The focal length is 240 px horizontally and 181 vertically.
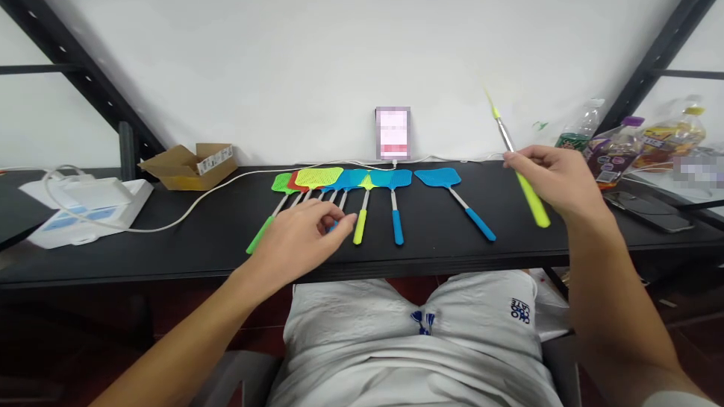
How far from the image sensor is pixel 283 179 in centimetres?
58.8

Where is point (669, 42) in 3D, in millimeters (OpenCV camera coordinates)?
(617, -429, 328)

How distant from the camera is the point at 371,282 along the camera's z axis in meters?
0.535

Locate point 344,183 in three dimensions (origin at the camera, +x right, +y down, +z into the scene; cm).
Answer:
(-3.5, -6.2, 54.8)

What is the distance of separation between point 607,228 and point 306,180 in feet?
1.743

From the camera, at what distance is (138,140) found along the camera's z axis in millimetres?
631

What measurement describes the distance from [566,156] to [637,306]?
22.0 centimetres

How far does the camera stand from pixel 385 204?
0.466 m

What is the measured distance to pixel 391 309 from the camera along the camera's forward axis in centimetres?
45.8

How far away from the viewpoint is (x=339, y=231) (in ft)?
0.934

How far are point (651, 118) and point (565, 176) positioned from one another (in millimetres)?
683

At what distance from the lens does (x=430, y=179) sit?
537mm

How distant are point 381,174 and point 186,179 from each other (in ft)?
1.375

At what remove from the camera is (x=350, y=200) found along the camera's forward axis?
1.612ft

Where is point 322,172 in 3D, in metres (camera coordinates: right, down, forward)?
(-0.090, -0.103, 0.600)

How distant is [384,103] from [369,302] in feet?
2.033

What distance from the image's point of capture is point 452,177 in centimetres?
53.5

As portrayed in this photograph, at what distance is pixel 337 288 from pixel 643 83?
90.3cm
